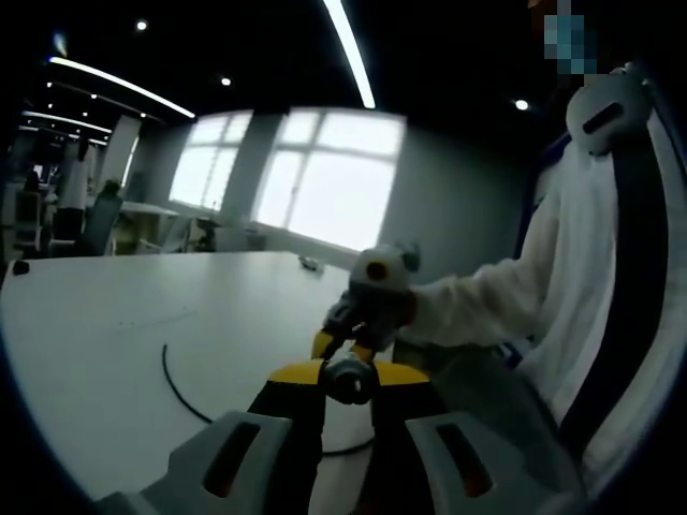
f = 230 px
Q1. I need the actual distance from the surface at <225, 158> to the surface at <391, 161>, not the on-screen one.
A1. 8.0 feet

Q2. Can you tell me whether the surface at <391, 161> or the surface at <225, 158> is closer to the camera?
A2. the surface at <391, 161>

Q3. Between the surface at <339, 75> and the surface at <242, 223>, how much farther out is the latter?
A3. 2.5 feet

Q4. Compute the depth of the surface at <369, 181> in camera coordinates.
A4. 8.1 feet

Q5. In three-dimensional space, how far apart are the surface at <215, 397> and the surface at <242, 223>?
A5. 9.5 feet

